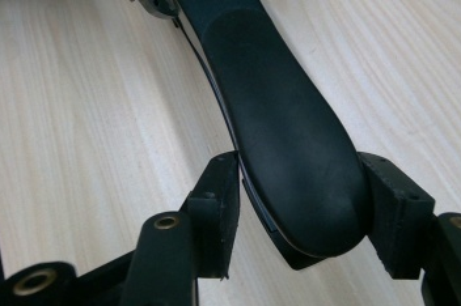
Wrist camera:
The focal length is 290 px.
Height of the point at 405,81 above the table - 0.0 cm
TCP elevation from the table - 6.9 cm
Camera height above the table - 18.0 cm
